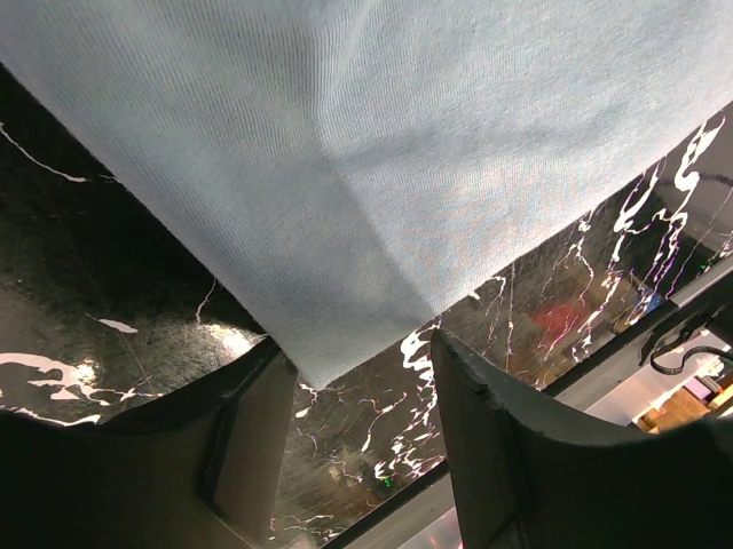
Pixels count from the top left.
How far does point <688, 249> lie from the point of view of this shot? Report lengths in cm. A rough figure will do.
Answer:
32 cm
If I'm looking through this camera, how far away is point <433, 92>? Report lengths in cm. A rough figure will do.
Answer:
10 cm
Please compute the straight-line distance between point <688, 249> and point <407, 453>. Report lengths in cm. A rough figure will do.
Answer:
25 cm
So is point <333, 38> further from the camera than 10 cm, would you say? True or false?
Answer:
False
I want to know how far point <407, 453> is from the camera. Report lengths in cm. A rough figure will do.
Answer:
30 cm
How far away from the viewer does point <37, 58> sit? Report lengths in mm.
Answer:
69 mm
